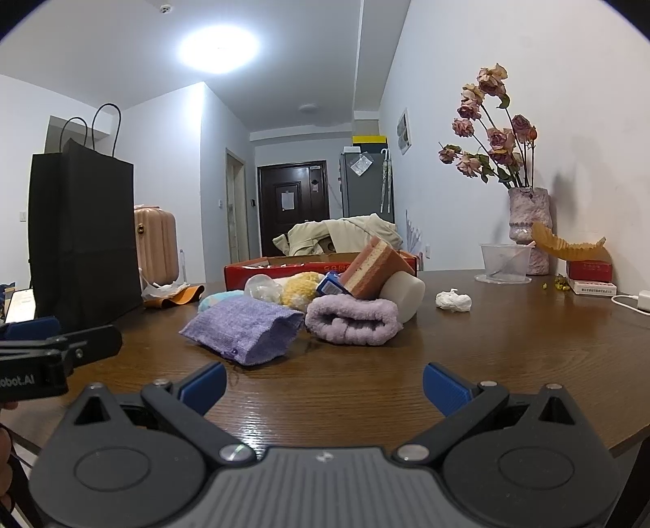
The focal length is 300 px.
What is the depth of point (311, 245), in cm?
137.2
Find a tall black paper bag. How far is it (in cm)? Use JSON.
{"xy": [81, 236], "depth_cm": 36.4}
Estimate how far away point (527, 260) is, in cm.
57.5
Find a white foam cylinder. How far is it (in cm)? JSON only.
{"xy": [404, 295], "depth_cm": 34.3}
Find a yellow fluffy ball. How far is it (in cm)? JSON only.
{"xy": [301, 288], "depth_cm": 39.4}
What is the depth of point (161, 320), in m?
0.449
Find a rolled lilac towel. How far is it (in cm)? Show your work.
Position in the image: (352, 319)
Opposite edges: (352, 345), (355, 298)
Span in the image = sqrt((355 - 352)**2 + (345 - 298)**2) = 47 px
Physical span ~ 5.0 cm
Depth = focal length * physical span / span in the image = 300 * 5.0 / 47 = 31.9 cm
